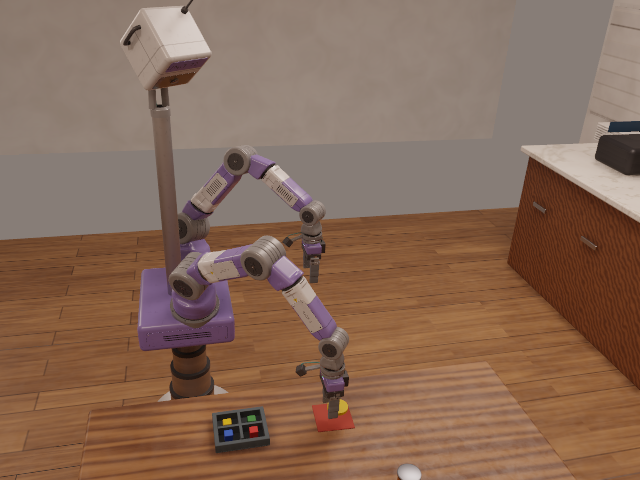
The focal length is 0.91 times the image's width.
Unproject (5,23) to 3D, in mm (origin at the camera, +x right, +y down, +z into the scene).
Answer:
(-2933, -2019, 5476)

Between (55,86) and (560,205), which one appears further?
(55,86)

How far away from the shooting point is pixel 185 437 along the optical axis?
1.66 m

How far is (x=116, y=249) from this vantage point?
4.29 meters

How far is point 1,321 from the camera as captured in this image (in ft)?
11.32

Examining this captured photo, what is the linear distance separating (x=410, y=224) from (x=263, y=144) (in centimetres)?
238.2

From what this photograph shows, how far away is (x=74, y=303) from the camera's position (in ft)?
11.97

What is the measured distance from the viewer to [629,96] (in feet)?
14.26

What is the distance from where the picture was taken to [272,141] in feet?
21.60

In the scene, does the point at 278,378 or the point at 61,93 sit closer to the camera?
the point at 278,378

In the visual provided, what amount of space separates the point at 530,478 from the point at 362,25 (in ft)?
18.05

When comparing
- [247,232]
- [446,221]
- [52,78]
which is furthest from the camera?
[52,78]

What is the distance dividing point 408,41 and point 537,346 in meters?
4.10

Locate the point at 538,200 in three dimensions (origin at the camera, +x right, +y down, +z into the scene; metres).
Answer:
(1.445, -0.261, 3.883)

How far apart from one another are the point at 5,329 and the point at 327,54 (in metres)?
4.28

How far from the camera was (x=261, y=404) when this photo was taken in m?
1.78

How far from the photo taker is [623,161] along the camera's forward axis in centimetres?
348.1

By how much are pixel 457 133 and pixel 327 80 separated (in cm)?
176.5

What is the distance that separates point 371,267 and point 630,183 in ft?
5.65

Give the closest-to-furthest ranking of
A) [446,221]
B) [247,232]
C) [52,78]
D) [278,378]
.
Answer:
[278,378]
[247,232]
[446,221]
[52,78]

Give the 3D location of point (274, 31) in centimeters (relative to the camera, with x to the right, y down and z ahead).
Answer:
(-46.9, -215.1, 605.7)

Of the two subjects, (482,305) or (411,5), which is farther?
(411,5)

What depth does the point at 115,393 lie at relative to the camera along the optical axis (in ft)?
9.67
